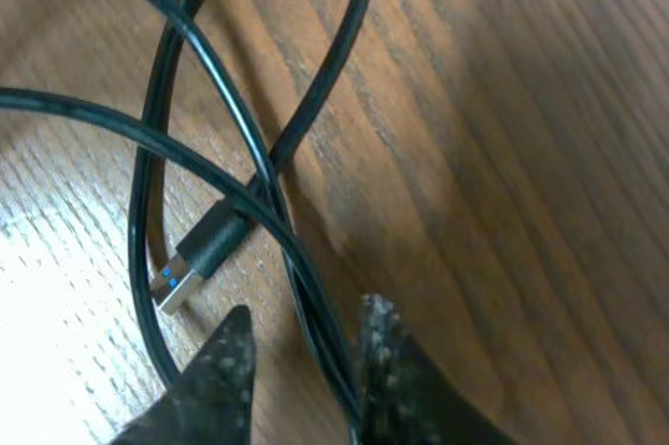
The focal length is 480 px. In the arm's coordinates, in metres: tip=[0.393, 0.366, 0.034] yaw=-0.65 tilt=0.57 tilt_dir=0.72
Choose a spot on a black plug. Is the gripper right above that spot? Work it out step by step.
Black plug: pixel (194, 266)
Going straight down, the gripper lands at: (278, 322)
Gap right in the image ≈ -0.022 m
Gap up in the image ≈ 0.016 m
Image right, in the arm's axes = (cos(yaw), sin(yaw)) = (cos(-0.65), sin(-0.65)) = (0.796, -0.605)
Image up, in the arm's axes = (-sin(yaw), cos(yaw)) = (0.605, 0.796)
Move = gap right × image right + gap up × image up = -0.022 × (0.796, -0.605) + 0.016 × (0.605, 0.796) = (-0.008, 0.026) m
New position = tip + move = (0.393, 0.366) + (-0.008, 0.026) = (0.385, 0.392) m
Distance to move = √((-0.008)² + 0.026²) = 0.027 m
Lined up (within 0.02 m)? 0.027 ≥ 0.02, so no
